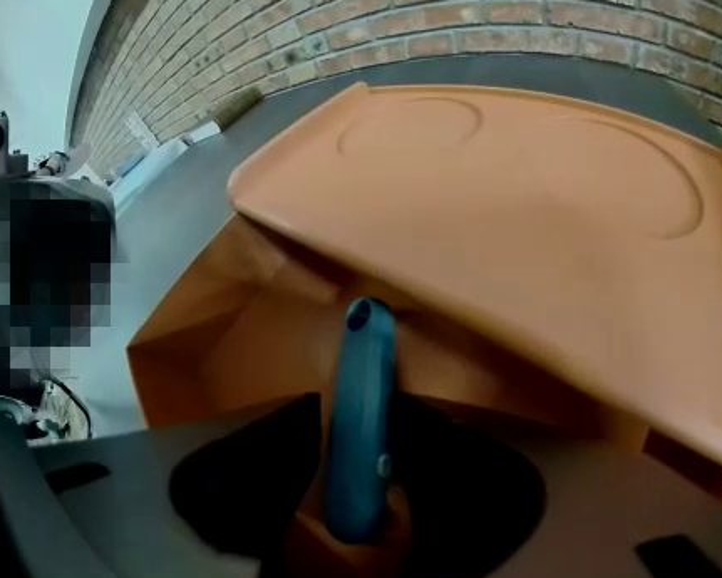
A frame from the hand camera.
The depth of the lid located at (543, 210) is 7 cm.
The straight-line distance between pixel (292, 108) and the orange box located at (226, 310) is 52 cm.
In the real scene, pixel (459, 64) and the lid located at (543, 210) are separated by 50 cm, point to point.
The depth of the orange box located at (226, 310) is 16 cm.
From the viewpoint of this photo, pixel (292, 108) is 47 cm away.
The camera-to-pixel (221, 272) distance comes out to 15 cm.
